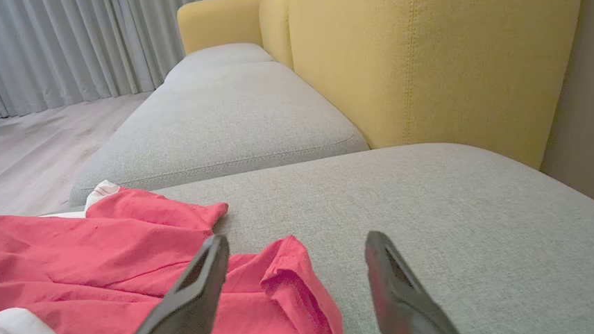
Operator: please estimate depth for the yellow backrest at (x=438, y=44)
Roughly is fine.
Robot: 53 centimeters
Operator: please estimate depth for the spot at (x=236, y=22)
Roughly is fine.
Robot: 261 centimeters
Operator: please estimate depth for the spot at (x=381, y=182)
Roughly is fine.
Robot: 36 centimeters
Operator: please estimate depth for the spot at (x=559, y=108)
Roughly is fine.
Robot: 61 centimeters
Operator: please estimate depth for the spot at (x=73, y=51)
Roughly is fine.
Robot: 325 centimeters
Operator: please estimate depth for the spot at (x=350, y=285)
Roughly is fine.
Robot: 22 centimeters
